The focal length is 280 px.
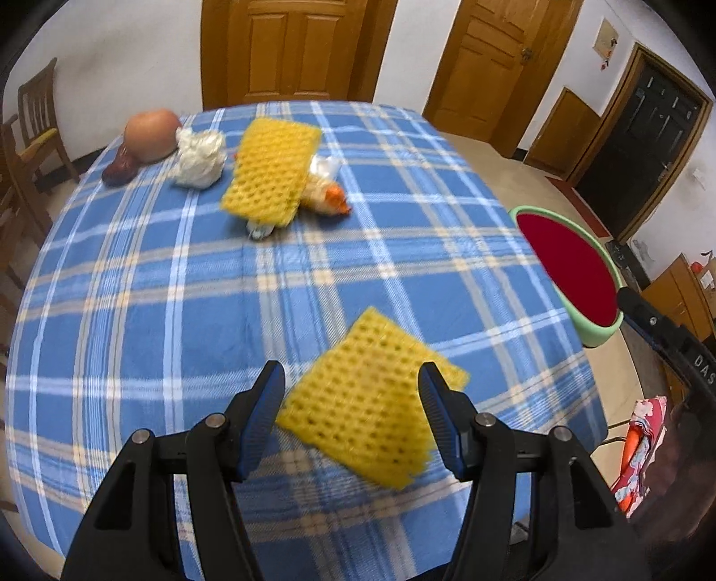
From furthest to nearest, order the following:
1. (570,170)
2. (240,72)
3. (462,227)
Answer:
(570,170), (240,72), (462,227)

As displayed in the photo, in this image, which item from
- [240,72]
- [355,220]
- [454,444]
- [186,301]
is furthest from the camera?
[240,72]

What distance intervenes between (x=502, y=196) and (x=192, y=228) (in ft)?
5.542

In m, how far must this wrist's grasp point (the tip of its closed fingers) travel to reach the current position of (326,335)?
0.037

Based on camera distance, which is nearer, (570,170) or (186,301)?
(186,301)

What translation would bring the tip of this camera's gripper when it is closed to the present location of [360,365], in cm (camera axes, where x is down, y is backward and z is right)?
(0.1, -1.0, 0.3)

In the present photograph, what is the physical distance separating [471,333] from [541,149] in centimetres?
261.3

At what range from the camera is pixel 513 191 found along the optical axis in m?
1.511

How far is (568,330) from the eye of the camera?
201 millimetres

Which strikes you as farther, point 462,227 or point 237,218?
point 462,227

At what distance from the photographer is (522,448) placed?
0.063 meters

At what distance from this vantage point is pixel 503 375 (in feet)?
0.547

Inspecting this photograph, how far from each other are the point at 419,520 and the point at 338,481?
0.052m

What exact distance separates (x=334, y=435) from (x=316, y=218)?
0.529 ft

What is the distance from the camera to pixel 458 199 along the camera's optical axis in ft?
0.873

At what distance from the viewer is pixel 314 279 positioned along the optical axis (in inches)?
7.16

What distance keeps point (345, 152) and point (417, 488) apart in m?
0.314

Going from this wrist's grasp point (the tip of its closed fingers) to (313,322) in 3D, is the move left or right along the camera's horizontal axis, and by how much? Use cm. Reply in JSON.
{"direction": "left", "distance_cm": 2.4}

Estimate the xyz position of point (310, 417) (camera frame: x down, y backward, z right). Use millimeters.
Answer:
(58, -121, -21)

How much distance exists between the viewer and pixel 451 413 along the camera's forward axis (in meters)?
0.079

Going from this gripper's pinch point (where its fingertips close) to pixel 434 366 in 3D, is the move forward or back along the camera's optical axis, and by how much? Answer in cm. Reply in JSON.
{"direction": "back", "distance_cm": 2.3}

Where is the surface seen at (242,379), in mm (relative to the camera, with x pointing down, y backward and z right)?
(46, -137, -62)

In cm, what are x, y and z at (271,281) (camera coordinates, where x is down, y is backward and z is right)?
(-1.0, -17.5, -5.5)

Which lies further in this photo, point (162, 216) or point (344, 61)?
point (344, 61)

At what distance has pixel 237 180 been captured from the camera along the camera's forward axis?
16.9 cm

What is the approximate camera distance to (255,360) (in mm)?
145

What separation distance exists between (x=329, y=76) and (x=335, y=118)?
1456 mm
